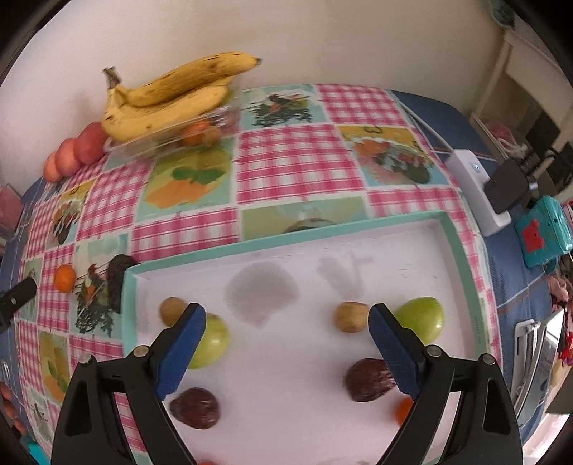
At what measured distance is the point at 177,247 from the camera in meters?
0.187

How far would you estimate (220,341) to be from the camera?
13.2cm

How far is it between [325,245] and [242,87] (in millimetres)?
309

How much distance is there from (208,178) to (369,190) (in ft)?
0.537

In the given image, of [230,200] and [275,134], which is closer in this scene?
[230,200]

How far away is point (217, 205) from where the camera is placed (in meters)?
0.198

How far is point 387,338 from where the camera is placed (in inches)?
3.34

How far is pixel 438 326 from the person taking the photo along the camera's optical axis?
12.0 cm

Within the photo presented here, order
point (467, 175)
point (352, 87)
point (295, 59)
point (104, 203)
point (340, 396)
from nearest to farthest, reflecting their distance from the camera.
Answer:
point (340, 396), point (467, 175), point (104, 203), point (295, 59), point (352, 87)

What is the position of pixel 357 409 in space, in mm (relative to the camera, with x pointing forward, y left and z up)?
(130, -56, -128)

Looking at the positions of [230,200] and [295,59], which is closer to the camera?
[230,200]

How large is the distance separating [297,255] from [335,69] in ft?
1.075

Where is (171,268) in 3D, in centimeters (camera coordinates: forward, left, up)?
(16.7, 9.6, -1.9)

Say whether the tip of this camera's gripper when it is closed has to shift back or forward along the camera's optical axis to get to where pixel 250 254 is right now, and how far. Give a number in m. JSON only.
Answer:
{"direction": "forward", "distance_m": 0.042}

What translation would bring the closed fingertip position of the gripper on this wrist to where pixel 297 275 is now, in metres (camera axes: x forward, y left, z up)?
(0.044, -0.009, 0.013)

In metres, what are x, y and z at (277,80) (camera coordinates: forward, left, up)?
(0.290, 0.014, 0.275)

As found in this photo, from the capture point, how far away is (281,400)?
136 mm

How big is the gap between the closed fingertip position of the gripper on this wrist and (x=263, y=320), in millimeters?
42

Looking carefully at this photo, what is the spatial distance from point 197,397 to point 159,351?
8.2cm

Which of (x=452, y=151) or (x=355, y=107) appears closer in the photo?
(x=452, y=151)

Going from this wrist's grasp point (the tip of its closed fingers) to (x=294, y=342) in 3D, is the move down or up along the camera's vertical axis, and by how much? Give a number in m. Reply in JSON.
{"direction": "down", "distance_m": 0.036}

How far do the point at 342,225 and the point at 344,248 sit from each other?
0.029 metres

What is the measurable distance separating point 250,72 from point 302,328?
369 mm

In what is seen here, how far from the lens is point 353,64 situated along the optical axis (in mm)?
263

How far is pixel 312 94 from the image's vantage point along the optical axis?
27.9 cm

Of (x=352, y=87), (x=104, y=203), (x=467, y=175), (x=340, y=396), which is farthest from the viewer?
(x=352, y=87)

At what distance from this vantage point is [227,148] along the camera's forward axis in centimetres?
23.5
